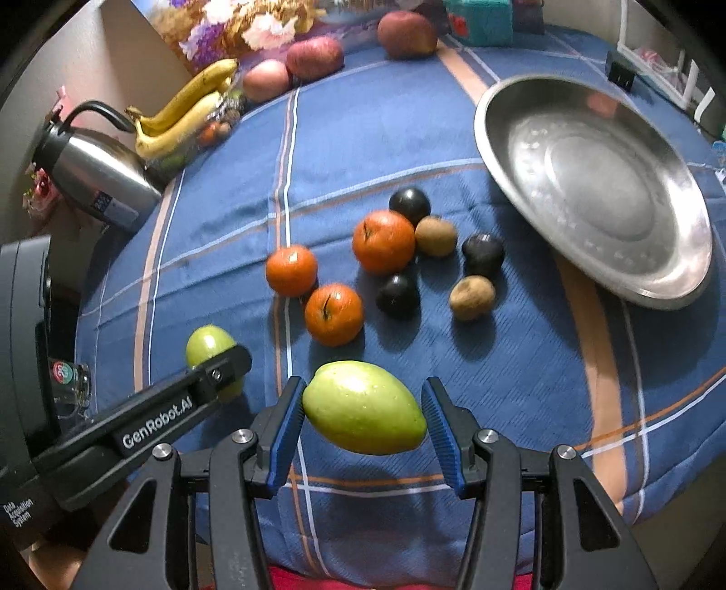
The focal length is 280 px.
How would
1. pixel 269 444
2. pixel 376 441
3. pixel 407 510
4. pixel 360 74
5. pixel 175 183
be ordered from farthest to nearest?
pixel 175 183
pixel 360 74
pixel 407 510
pixel 376 441
pixel 269 444

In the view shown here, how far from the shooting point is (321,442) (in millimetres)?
166

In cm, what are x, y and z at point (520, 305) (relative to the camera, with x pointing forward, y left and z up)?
(15.0, -9.7, 0.4)

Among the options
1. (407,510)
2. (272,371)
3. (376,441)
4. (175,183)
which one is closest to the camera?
(376,441)

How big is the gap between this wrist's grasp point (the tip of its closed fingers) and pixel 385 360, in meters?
0.042

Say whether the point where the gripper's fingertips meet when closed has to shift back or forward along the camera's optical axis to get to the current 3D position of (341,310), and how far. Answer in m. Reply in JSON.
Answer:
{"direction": "forward", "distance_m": 0.029}

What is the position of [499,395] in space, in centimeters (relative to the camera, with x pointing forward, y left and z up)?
(14.1, -7.9, -4.8)

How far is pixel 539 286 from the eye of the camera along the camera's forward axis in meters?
0.148

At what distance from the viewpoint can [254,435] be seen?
0.243 feet

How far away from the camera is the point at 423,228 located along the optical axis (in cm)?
16.1

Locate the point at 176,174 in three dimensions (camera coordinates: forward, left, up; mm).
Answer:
(338, 301, 224)

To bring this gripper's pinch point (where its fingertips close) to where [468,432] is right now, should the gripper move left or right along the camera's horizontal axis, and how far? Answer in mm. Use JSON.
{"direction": "right", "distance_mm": 32}

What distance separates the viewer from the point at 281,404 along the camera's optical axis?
0.304ft

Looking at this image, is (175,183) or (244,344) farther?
(175,183)

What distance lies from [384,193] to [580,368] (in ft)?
0.601

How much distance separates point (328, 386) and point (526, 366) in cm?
11.6

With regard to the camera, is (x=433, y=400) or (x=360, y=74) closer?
(x=433, y=400)

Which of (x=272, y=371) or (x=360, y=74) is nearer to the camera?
(x=272, y=371)

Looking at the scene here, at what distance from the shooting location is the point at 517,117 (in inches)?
6.75

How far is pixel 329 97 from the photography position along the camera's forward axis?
258 millimetres

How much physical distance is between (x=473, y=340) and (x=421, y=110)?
21.5cm

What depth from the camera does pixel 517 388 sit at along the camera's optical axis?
0.456 ft

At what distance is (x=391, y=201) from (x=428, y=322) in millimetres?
84

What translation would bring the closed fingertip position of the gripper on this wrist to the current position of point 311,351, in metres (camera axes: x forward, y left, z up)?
(0.057, 0.035, 0.010)

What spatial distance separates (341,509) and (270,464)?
0.390 feet

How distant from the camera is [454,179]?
0.182m

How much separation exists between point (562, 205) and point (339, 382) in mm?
193
